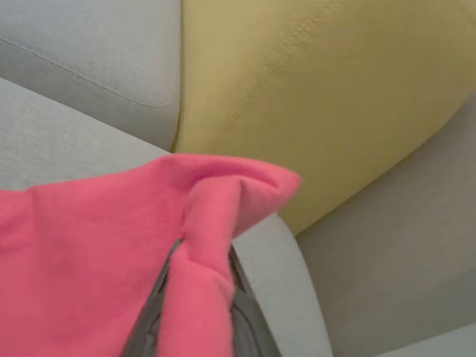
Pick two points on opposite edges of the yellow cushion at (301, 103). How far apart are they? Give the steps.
Physical size ≈ 40.5 cm
Opposite edges: (181, 103), (462, 103)
Size in pixels = 462 − 181 = 281 px
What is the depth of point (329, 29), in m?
0.337
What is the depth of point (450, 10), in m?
0.332
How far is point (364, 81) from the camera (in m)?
0.371
